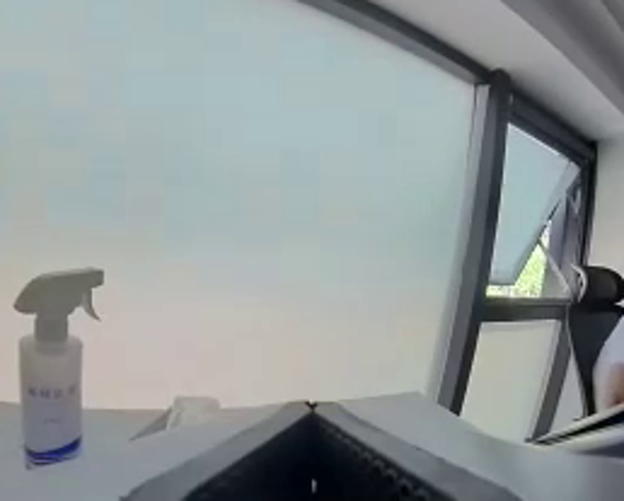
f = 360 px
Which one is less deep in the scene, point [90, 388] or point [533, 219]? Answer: point [90, 388]
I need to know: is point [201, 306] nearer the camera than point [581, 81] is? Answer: Yep.
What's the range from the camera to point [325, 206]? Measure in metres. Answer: 1.009
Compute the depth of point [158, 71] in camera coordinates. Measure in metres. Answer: 0.773
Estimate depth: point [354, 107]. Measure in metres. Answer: 1.017
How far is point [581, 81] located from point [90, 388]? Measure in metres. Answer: 1.788
